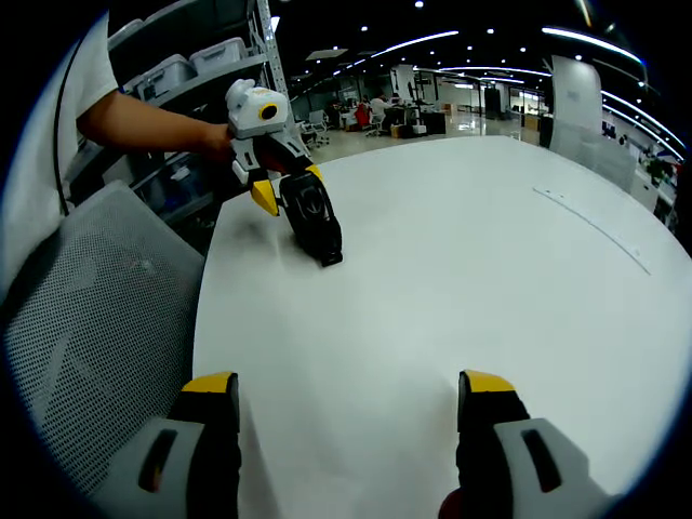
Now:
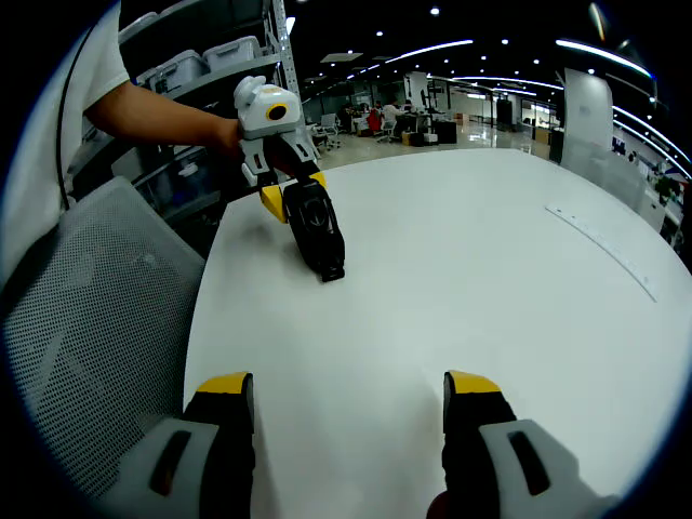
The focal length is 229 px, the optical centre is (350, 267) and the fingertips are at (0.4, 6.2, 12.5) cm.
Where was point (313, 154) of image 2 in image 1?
[303, 150]
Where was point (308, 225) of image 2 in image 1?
[305, 213]
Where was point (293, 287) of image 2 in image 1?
[292, 274]
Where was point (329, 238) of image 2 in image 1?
[326, 225]
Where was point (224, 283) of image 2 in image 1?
[225, 278]
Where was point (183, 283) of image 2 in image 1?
[184, 282]
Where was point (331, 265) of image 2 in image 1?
[329, 250]
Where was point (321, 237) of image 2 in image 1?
[318, 224]
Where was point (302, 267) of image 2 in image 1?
[300, 255]
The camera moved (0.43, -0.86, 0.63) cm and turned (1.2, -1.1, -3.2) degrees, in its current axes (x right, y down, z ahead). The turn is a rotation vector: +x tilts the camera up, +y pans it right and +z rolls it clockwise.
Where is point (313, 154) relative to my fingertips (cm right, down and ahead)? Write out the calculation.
Match in image 1: (303, 150)
Lens distortion: too large to triangulate
Depth ~ 27.8 cm
Right of the camera ~ -5.1 cm
Down from the camera ~ -15.2 cm
Offset = (right, down, depth) - fingertips = (-5.1, -15.2, 27.8) - (0.4, 6.2, 12.5) = (-5.5, -21.4, 15.3) cm
Is that point where the fingertips would close? no
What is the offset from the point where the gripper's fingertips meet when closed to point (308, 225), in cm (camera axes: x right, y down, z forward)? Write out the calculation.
Match in image 1: (305, 213)
Lens distortion: small
Corrected for the turn = (305, 213) rotated by (-1.2, 1.1, 3.2) degrees = (313, 216)
Disparity in y = 216 - 225 = -9 px, too small to triangulate
Depth ~ 21.4 cm
Right of the camera = (x - centre x) * depth / focal length = (308 - 350) * 21.4 / 229 = -3.9 cm
Down from the camera = (y - centre y) * depth / focal length = (225 - 267) * 21.4 / 229 = -3.9 cm
Offset = (right, down, depth) - fingertips = (-3.9, -3.9, 21.4) - (0.4, 6.2, 12.5) = (-4.3, -10.1, 8.9) cm
Is that point where the fingertips would close? no
